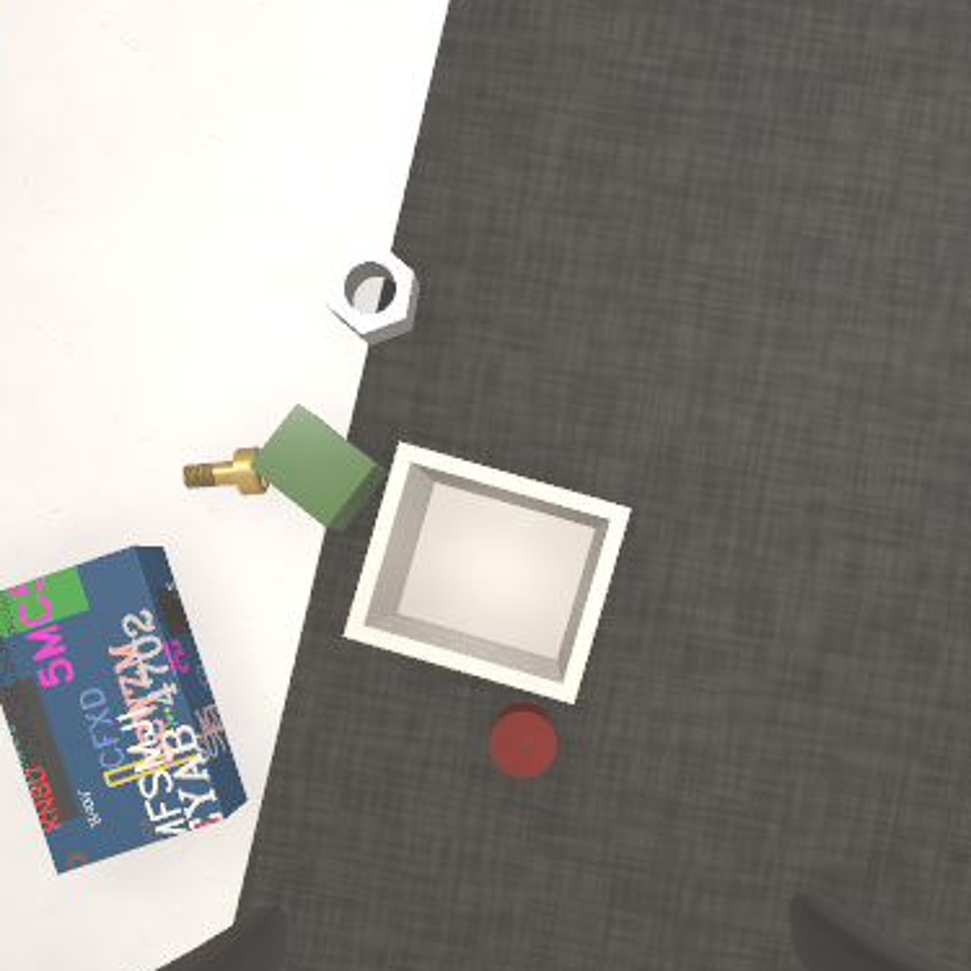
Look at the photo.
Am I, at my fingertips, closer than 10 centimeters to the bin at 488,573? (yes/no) no
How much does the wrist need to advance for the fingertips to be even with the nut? Depth-wise, along the approach, the nut lies in front of the fingers by 23.8 centimeters.
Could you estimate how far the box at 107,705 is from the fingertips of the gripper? The distance from the fingertips to the box at 107,705 is 30.0 centimeters.
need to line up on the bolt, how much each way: In the wrist camera view, aligning the jaws with the bolt takes a move of 14.6 centimeters left and 11.8 centimeters up.
